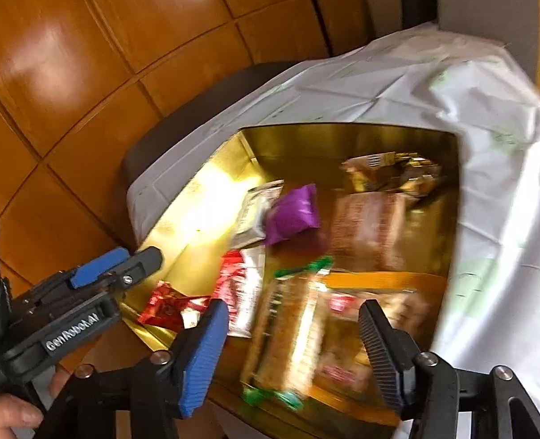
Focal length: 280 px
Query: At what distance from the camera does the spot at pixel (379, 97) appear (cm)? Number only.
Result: 36.8
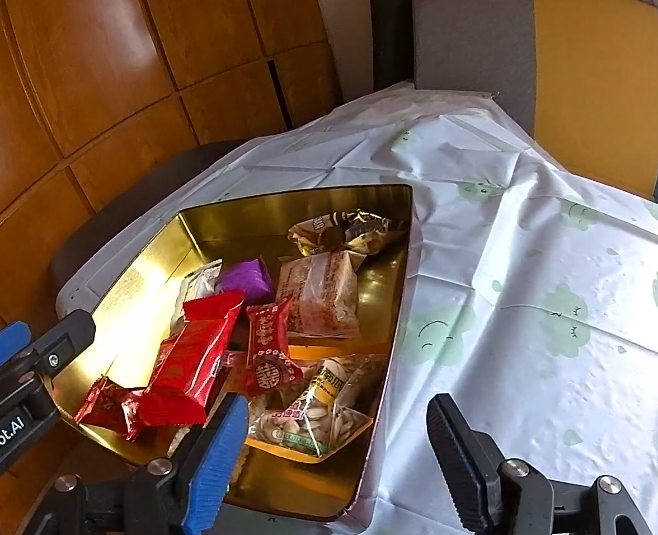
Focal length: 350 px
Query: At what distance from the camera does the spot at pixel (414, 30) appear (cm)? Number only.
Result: 84.7
